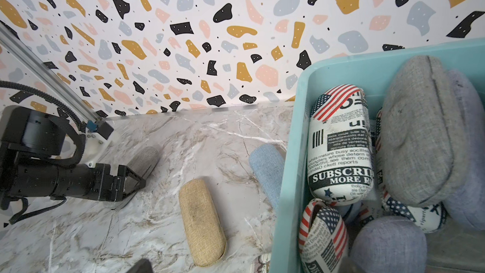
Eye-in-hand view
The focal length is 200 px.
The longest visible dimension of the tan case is 0.155 m.
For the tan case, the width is 0.062 m.
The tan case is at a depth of 0.338 m.
